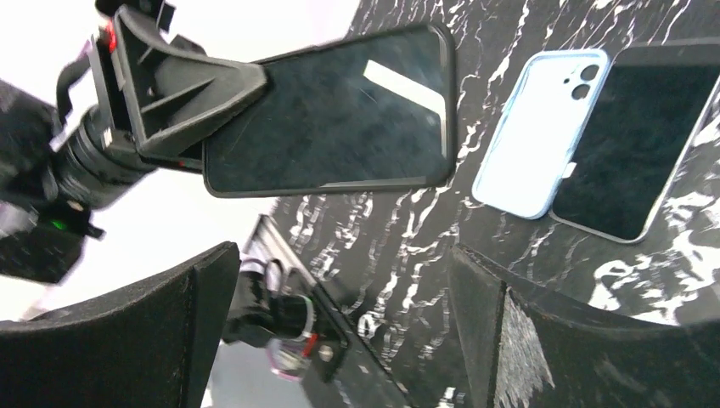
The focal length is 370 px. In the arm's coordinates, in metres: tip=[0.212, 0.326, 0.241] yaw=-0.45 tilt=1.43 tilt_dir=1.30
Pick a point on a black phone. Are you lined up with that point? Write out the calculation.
Black phone: at (330, 110)
Where the gripper would land if lowered vertically: (581, 310)
Error right in the image ≈ 0.000 m
Error up in the image ≈ 0.070 m
Image right, in the arm's axes = (cos(yaw), sin(yaw)) = (cos(-0.45), sin(-0.45)) = (0.900, -0.435)
Image up, in the arm's axes = (-sin(yaw), cos(yaw)) = (0.435, 0.900)
Move = error right * image right + error up * image up = 0.000 * (0.900, -0.435) + 0.070 * (0.435, 0.900) = (0.030, 0.063) m
Target = tip + move = (0.212, 0.326) + (0.030, 0.063) = (0.242, 0.389) m
Distance to move = sqrt(0.030^2 + 0.063^2) = 0.070 m
Lined up (within 0.02 m)? 0.070 >= 0.02, so no
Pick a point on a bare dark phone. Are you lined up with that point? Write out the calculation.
Bare dark phone: at (633, 140)
Where the gripper would land if lowered vertically: (581, 310)
Error right in the image ≈ 0.071 m
Error up in the image ≈ 0.112 m
Image right, in the arm's axes = (cos(yaw), sin(yaw)) = (cos(-0.45), sin(-0.45)) = (0.900, -0.435)
Image up, in the arm's axes = (-sin(yaw), cos(yaw)) = (0.435, 0.900)
Move = error right * image right + error up * image up = 0.071 * (0.900, -0.435) + 0.112 * (0.435, 0.900) = (0.113, 0.070) m
Target = tip + move = (0.212, 0.326) + (0.113, 0.070) = (0.325, 0.396) m
Distance to move = sqrt(0.113^2 + 0.070^2) = 0.133 m
Lined up (within 0.02 m)? 0.133 >= 0.02, so no
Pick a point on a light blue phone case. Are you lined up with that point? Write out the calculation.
Light blue phone case: at (538, 136)
Where the gripper would land if lowered vertically: (581, 310)
Error right in the image ≈ 0.008 m (measured in the arm's xy plane; from this camera angle, the point appears left of the landing spot)
Error up in the image ≈ 0.153 m
Image right, in the arm's axes = (cos(yaw), sin(yaw)) = (cos(-0.45), sin(-0.45)) = (0.900, -0.435)
Image up, in the arm's axes = (-sin(yaw), cos(yaw)) = (0.435, 0.900)
Move = error right * image right + error up * image up = 0.008 * (0.900, -0.435) + 0.153 * (0.435, 0.900) = (0.074, 0.134) m
Target = tip + move = (0.212, 0.326) + (0.074, 0.134) = (0.286, 0.460) m
Distance to move = sqrt(0.074^2 + 0.134^2) = 0.153 m
Lined up (within 0.02 m)? 0.153 >= 0.02, so no
